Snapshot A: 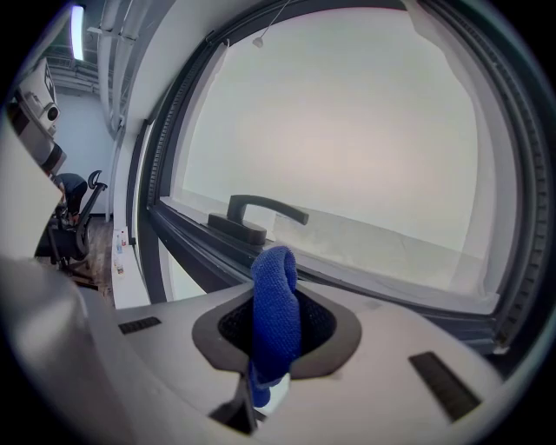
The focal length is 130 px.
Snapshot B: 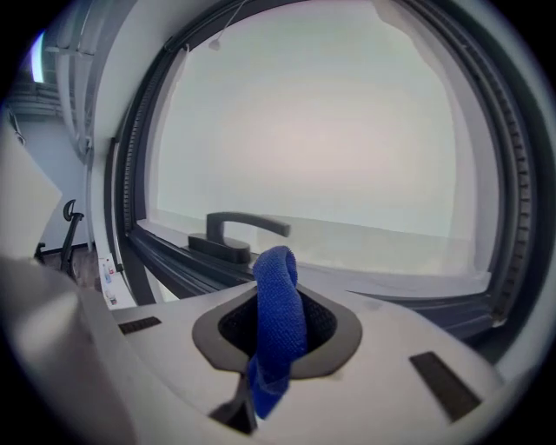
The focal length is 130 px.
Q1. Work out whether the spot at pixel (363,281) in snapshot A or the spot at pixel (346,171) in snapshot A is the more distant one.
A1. the spot at pixel (346,171) in snapshot A

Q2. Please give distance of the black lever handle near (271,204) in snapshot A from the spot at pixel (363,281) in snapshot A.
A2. 140 millimetres

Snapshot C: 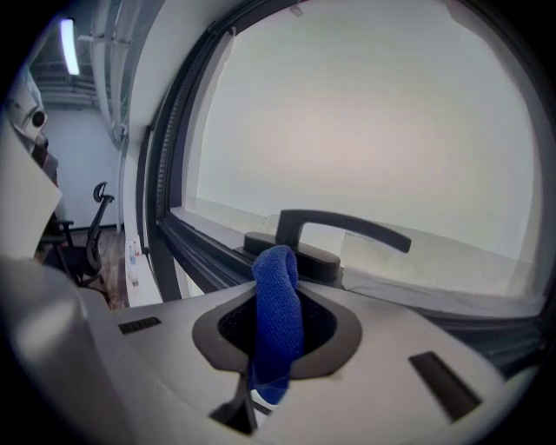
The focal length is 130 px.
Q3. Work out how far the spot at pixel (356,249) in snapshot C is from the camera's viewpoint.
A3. 130 millimetres

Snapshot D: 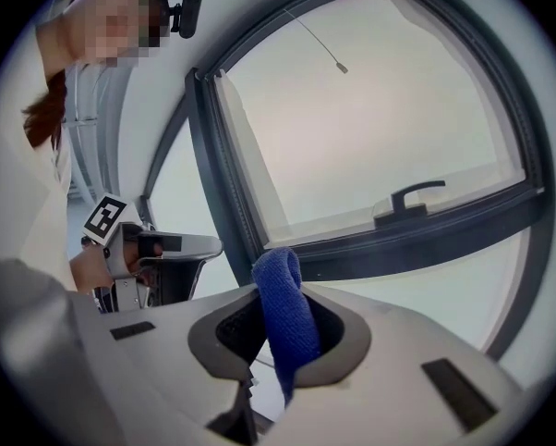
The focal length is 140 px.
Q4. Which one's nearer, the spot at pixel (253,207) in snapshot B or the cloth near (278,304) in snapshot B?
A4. the cloth near (278,304) in snapshot B

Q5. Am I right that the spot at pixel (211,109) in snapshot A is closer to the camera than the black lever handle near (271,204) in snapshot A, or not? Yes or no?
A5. no

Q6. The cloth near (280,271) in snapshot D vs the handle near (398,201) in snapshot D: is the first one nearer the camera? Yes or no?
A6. yes

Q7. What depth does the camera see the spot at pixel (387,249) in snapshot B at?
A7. 125 millimetres

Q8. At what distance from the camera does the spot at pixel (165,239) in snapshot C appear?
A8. 299 millimetres

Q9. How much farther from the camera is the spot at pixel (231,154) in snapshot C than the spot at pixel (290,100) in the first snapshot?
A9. 52 millimetres

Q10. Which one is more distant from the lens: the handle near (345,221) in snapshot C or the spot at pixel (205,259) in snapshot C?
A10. the spot at pixel (205,259) in snapshot C

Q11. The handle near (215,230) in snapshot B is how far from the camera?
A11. 174 millimetres

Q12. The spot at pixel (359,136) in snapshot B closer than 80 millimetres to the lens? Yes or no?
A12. no

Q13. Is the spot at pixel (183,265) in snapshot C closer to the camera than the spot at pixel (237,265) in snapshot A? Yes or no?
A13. no

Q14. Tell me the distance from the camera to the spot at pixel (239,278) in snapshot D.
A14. 453 millimetres

